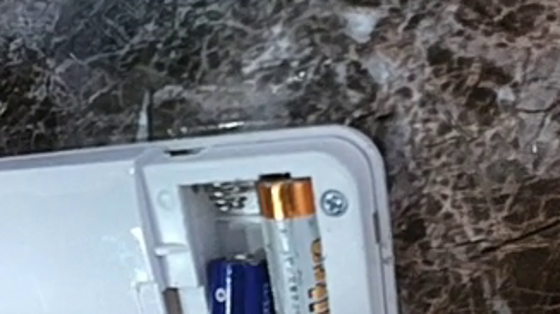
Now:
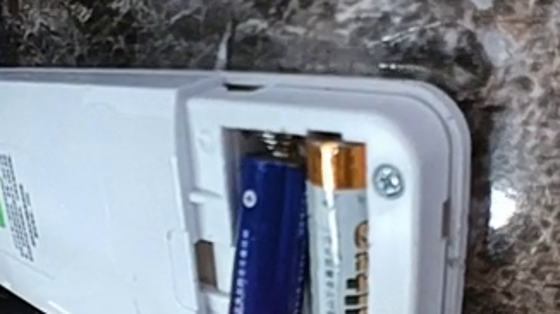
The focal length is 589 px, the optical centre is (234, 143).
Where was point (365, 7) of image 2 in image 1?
[266, 58]
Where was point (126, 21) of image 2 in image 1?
[44, 107]
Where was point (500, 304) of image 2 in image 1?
[423, 272]
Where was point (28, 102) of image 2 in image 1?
out of view
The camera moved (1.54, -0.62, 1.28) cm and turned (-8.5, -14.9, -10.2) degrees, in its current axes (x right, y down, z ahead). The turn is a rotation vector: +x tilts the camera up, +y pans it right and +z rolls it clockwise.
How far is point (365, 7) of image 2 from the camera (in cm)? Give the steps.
Match in image 1: (266, 58)
Lens distortion: small
With the camera's turn undone = (266, 58) rotated by (8.5, 14.9, 10.2) degrees = (453, -19)
Parallax in x = 453 - 365 = 88 px
Pixels from centre = 453 - 234 = 219 px
Depth = (focal length × move right - pixels from centre × move ahead) / parallax = (589 × 1.54 - 219 × 1.28) / 88 = (907.06 - 280.32) / 88 = 626.74 / 88 = 7.1 cm
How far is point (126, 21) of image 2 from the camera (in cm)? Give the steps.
Match in image 1: (44, 107)
Lens distortion: too large to triangulate
Estimated depth ≈ 10.7 cm
